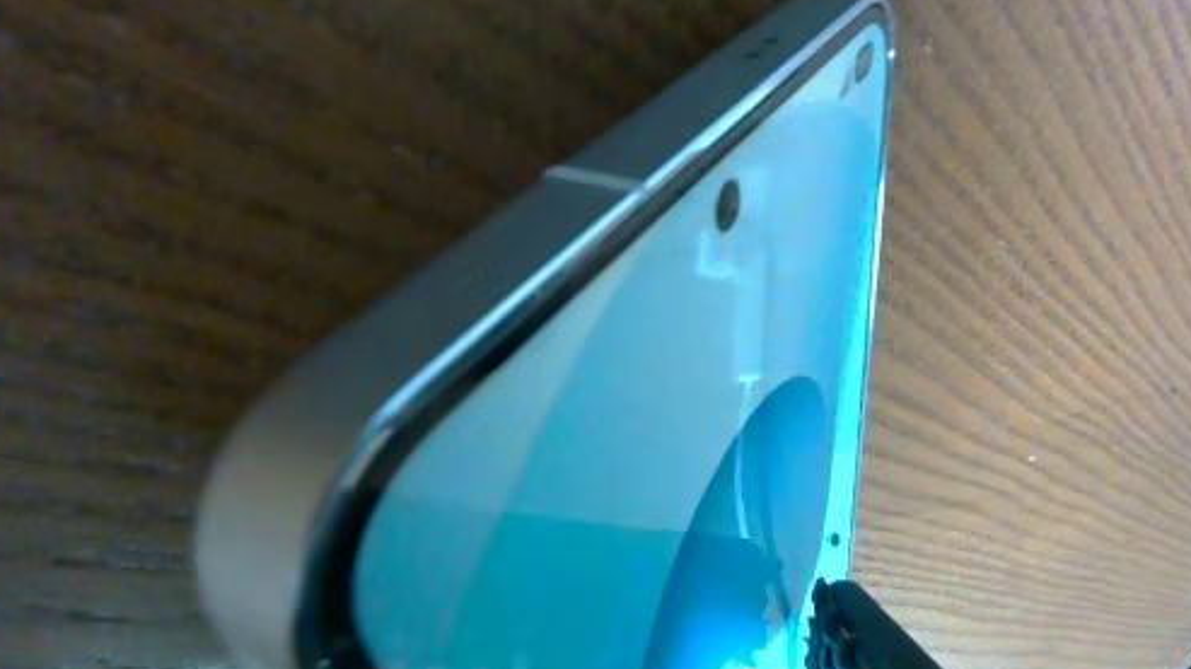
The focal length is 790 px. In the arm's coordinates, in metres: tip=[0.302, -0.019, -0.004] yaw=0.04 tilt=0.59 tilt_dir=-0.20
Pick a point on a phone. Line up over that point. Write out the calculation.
Phone: pixel (525, 527)
Spot straight below the gripper: (660, 627)
Offset right in the image ≈ -0.017 m
Offset up in the image ≈ 0.033 m
Image right, in the arm's axes = (cos(yaw), sin(yaw)) = (cos(0.04), sin(0.04)) = (0.999, 0.040)
Image up, in the arm's axes = (-sin(yaw), cos(yaw)) = (-0.040, 0.999)
Move = offset right · image right + offset up · image up = -0.017 · (0.999, 0.040) + 0.033 · (-0.040, 0.999) = (-0.018, 0.032) m
Target = tip + move = (0.302, -0.019) + (-0.018, 0.032) = (0.284, 0.013) m
Length of the move = √((-0.018)² + 0.032²) = 0.037 m
Lined up to begin with (within 0.02 m)? 0.037 ≥ 0.02, so no
